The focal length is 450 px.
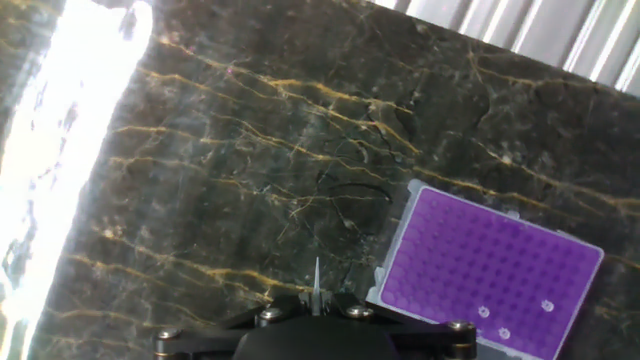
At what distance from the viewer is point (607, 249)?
32.9cm

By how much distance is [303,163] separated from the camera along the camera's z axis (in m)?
0.328

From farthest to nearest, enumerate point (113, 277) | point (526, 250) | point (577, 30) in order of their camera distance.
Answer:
point (113, 277) → point (577, 30) → point (526, 250)

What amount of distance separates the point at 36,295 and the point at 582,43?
440mm

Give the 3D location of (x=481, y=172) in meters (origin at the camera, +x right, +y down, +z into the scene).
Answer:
(0.114, -0.002, 0.325)

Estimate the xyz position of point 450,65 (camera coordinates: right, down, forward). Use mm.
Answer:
(89, -77, 316)

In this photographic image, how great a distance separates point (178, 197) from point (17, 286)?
146mm

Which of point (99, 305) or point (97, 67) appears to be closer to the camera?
point (97, 67)

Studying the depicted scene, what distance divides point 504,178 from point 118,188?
28.1 centimetres

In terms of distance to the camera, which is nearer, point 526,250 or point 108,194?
point 526,250

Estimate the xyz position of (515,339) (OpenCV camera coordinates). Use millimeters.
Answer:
(124, 106, 293)

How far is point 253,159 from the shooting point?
329mm

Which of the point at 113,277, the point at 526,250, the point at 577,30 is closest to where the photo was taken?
the point at 526,250

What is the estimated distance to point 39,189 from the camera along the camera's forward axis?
1.106 ft

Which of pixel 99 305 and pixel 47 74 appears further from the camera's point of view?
pixel 99 305

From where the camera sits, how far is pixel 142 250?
1.117ft

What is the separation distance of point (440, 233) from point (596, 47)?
0.172 meters

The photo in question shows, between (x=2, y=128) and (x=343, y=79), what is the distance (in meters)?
0.252

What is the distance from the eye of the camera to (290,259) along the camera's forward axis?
0.338 m

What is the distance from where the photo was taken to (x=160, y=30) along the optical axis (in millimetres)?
320

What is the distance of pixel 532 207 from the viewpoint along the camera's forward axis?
327 mm

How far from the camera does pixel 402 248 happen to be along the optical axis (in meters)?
0.289

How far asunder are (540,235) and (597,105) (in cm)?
10.7
